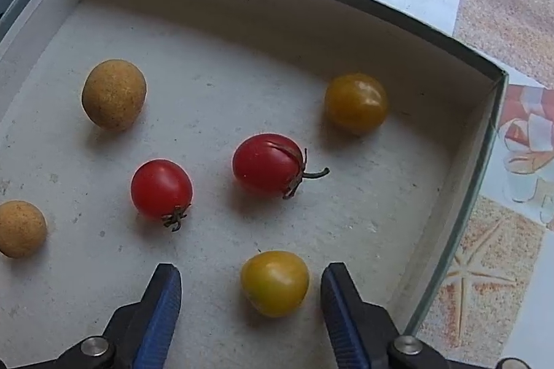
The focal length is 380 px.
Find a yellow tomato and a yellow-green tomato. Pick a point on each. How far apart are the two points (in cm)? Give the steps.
Yellow tomato: pixel (355, 102), depth ~ 12.2 cm
Yellow-green tomato: pixel (274, 276), depth ~ 11.4 cm
Gap in the image plane ~ 6.3 cm
Depth gap = 12.2 - 11.4 = 0.8 cm
Distance = sqrt(gap in the image plane**2 + depth gap**2) = sqrt(6.3**2 + 0.8**2) = 6.4 cm
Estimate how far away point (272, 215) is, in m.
0.135
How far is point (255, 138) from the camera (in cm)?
12.4
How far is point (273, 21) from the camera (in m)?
0.147
